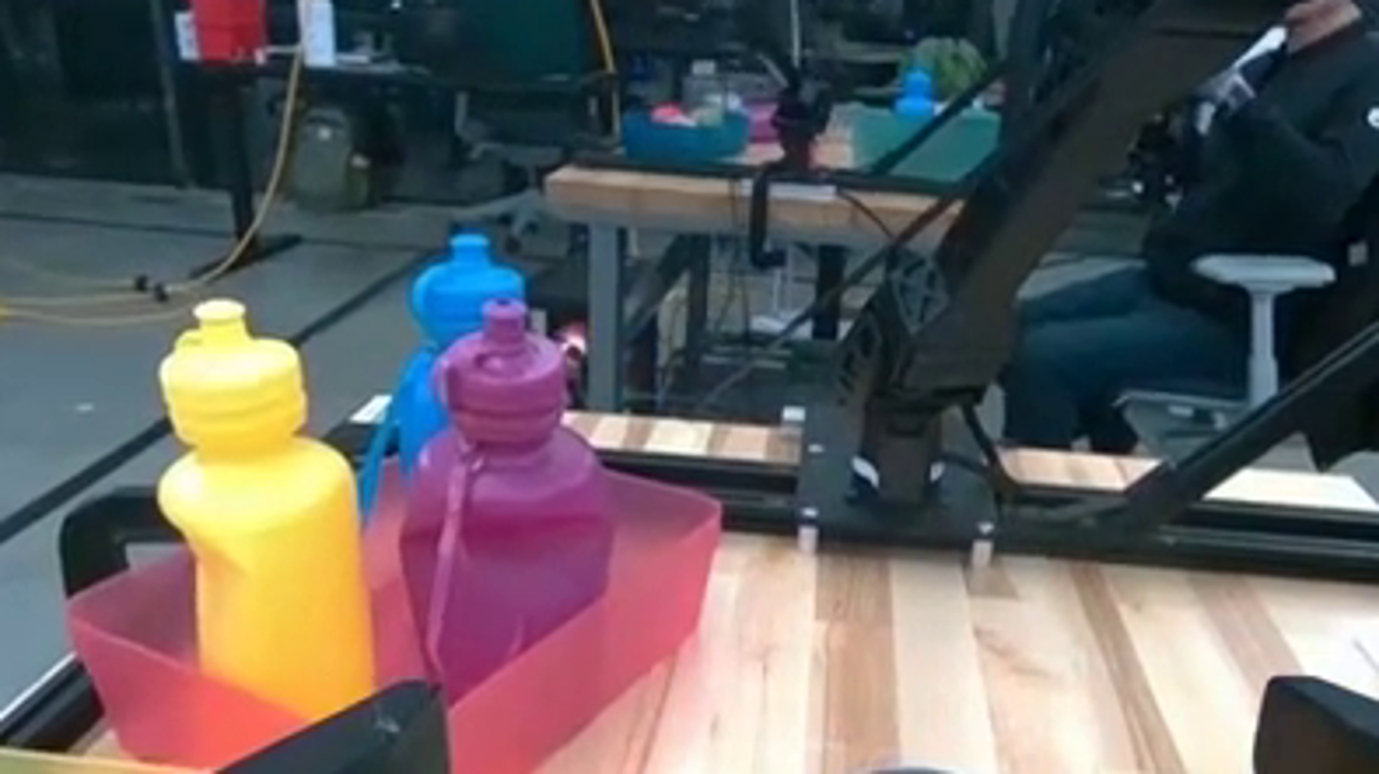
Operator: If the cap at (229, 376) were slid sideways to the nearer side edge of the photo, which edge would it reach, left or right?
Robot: left
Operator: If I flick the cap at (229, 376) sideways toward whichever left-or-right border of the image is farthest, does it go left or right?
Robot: right
